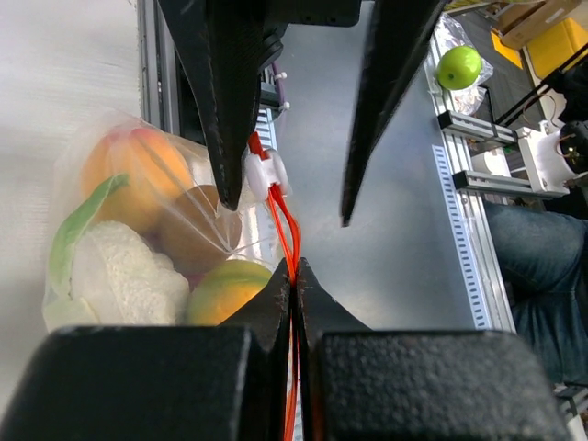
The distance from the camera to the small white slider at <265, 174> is 12.7 cm.
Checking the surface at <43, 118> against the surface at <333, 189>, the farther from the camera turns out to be the surface at <333, 189>.
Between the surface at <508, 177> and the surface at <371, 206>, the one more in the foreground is the surface at <371, 206>.
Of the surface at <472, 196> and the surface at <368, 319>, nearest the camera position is the surface at <368, 319>.
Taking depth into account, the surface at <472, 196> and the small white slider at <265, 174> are 65.9 cm apart.
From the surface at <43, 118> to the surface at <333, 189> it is 32.5 cm.
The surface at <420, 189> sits 59.5 cm from the camera.
